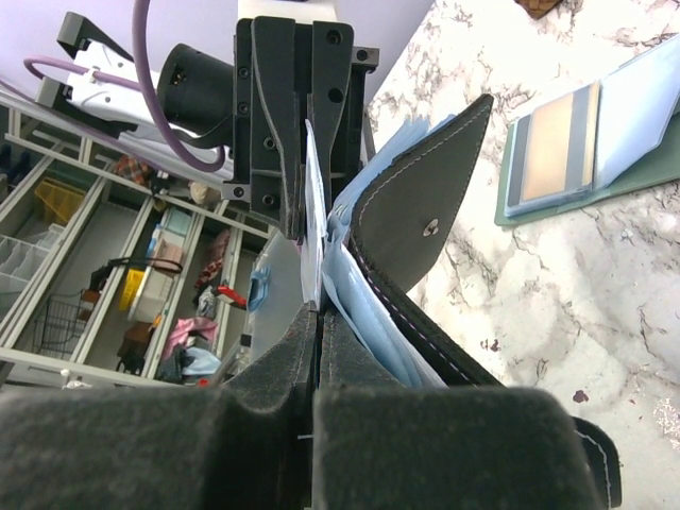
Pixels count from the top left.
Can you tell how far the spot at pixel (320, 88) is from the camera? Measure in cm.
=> The spot at pixel (320, 88) is at a depth of 20.0 centimetres.
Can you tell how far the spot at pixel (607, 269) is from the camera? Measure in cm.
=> The spot at pixel (607, 269) is at a depth of 26.4 centimetres.
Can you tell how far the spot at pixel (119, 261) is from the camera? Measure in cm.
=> The spot at pixel (119, 261) is at a depth of 233.7 centimetres.
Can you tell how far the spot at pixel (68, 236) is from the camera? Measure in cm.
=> The spot at pixel (68, 236) is at a depth of 231.5 centimetres.
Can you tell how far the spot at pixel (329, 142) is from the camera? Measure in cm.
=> The spot at pixel (329, 142) is at a depth of 18.7 centimetres.
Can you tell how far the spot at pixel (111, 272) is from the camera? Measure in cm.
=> The spot at pixel (111, 272) is at a depth of 231.3 centimetres.
